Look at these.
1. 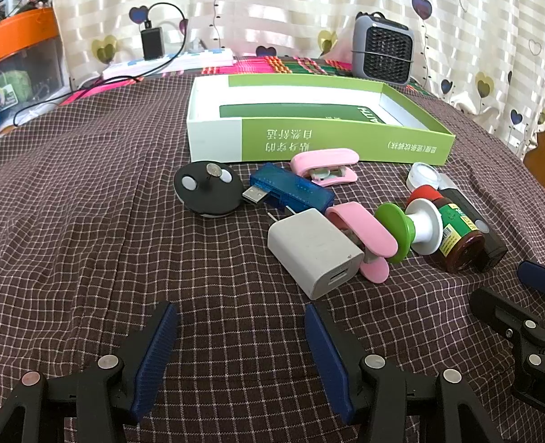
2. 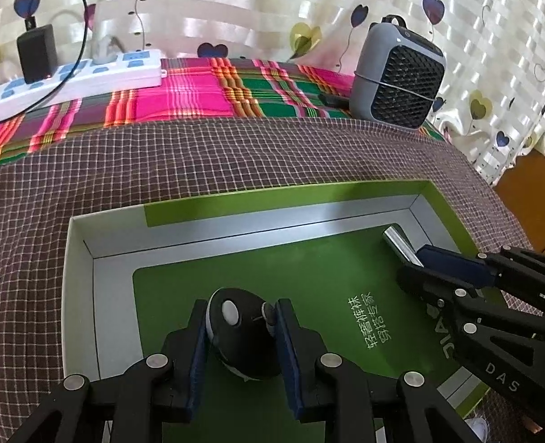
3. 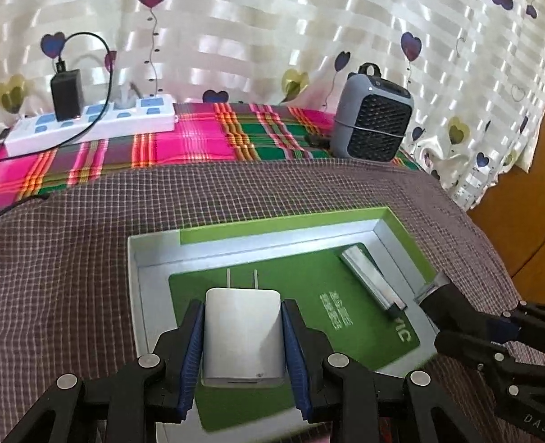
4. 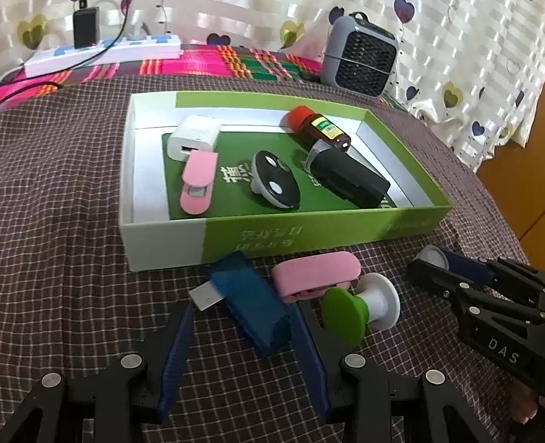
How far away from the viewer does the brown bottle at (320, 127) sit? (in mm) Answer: Around 225 mm
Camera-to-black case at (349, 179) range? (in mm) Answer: Around 198 mm
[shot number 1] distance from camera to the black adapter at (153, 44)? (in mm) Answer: Around 413 mm
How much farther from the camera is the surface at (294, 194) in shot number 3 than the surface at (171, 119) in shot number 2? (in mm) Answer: 87 mm
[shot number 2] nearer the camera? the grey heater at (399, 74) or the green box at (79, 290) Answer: The green box
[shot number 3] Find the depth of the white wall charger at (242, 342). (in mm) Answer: Around 98 mm
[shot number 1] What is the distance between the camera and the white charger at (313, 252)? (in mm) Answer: Around 127 mm
